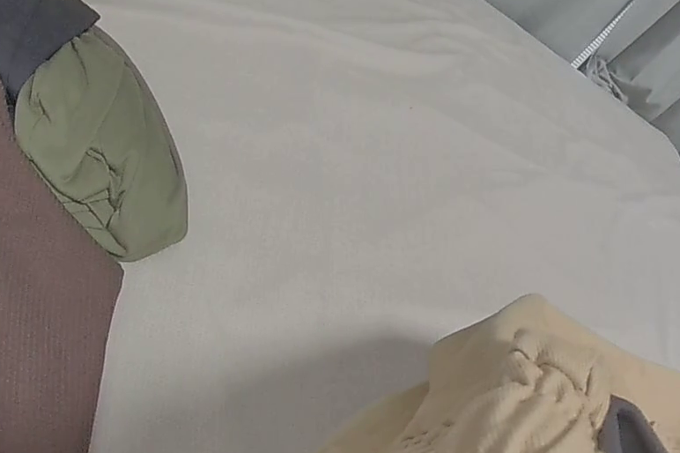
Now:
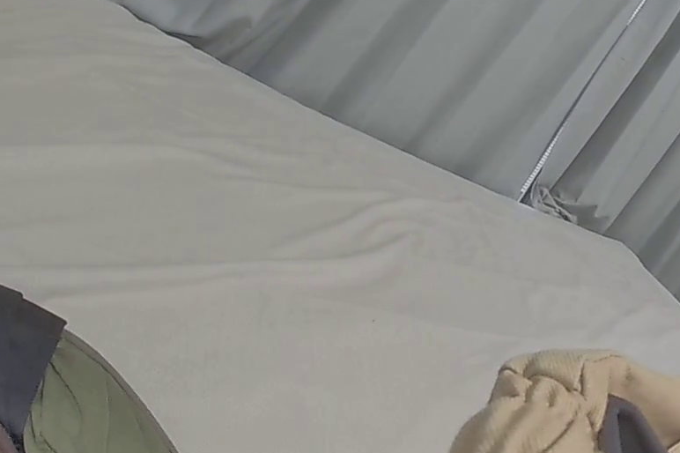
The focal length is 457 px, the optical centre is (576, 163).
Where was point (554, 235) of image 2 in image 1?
[603, 106]
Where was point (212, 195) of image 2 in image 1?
out of view
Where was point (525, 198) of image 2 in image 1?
[581, 66]
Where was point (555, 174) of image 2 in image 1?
[616, 48]
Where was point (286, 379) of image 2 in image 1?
[310, 129]
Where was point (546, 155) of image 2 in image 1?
[612, 26]
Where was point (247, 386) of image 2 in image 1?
[269, 123]
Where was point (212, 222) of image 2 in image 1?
out of view
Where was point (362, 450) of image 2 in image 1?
[371, 213]
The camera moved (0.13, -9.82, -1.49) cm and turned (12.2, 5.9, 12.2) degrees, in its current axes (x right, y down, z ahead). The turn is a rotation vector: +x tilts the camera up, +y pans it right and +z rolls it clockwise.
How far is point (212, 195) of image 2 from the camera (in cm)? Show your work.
Same point in image 1: out of view, so can't triangulate
Estimated depth ≈ 48.7 cm
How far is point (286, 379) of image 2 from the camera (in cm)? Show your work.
Same point in image 1: (310, 129)
Lens distortion: too large to triangulate
Estimated depth ≈ 34.9 cm
